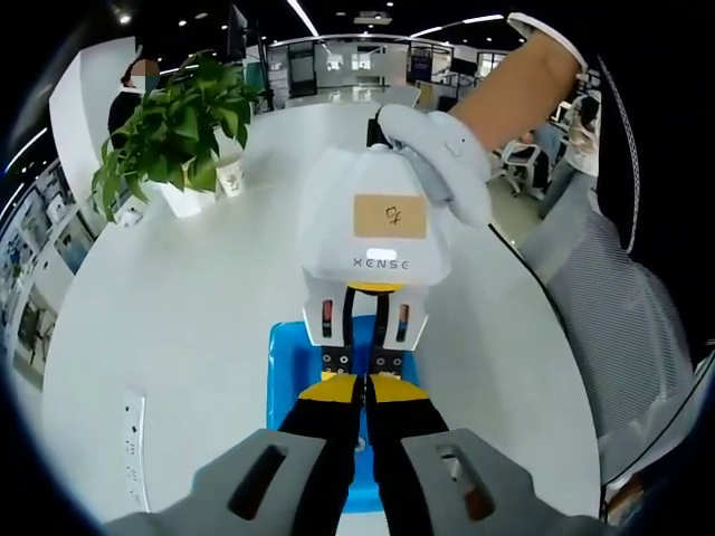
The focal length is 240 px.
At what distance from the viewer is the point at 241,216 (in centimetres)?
40.4

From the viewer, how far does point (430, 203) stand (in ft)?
0.273

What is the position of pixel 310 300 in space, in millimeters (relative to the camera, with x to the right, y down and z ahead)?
(-34, 21, 153)

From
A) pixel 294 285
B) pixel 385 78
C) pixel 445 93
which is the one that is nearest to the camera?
pixel 294 285

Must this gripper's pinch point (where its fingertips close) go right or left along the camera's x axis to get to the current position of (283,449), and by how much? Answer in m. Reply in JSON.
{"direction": "left", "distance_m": 0.025}

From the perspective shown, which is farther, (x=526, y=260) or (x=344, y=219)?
(x=526, y=260)

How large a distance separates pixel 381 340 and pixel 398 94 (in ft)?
4.206

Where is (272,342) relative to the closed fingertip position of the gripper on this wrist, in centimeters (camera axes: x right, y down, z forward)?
(-8.1, 0.5, 7.1)

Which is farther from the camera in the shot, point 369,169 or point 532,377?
point 532,377

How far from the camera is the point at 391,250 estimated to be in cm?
7.7

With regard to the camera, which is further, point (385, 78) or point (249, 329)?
point (385, 78)

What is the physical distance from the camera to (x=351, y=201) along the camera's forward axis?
0.078 m

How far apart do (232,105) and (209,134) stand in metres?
0.069

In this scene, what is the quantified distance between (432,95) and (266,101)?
3.938 meters

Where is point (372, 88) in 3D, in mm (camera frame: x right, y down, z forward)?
(269, -4298, 4415)

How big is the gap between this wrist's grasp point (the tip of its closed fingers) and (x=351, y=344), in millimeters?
46

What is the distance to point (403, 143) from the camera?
81 mm

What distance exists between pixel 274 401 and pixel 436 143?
0.646 ft

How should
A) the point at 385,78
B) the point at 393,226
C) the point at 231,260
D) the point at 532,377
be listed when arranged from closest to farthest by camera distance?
1. the point at 393,226
2. the point at 532,377
3. the point at 231,260
4. the point at 385,78

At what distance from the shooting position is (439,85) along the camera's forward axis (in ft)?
11.308

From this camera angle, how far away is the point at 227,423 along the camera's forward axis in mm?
175

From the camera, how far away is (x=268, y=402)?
15.3 cm

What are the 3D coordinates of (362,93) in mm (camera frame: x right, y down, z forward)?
(27, -3821, 4086)

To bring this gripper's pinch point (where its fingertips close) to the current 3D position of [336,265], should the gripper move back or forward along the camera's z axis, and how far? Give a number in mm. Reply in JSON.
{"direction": "back", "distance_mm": 35}

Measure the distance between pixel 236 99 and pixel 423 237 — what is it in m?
0.438

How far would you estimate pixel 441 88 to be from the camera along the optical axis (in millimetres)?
3483

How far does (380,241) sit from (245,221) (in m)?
0.392
